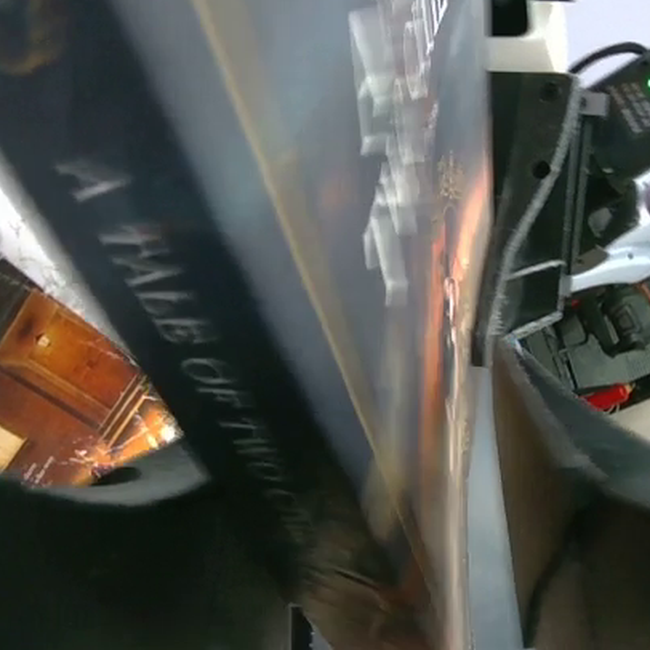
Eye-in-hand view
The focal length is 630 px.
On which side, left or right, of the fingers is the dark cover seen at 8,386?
Left.

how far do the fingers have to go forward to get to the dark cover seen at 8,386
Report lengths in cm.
6.2 centimetres.

